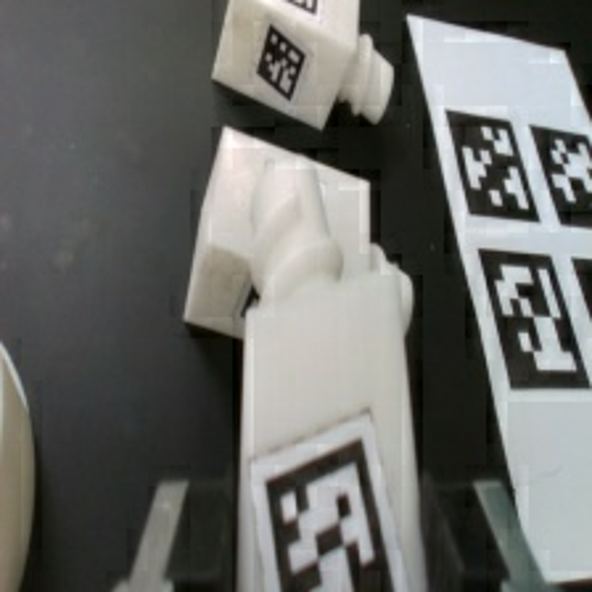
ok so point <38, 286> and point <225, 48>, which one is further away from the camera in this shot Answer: point <225, 48>
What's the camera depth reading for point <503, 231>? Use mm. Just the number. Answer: 243
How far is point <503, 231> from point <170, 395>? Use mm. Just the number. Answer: 191
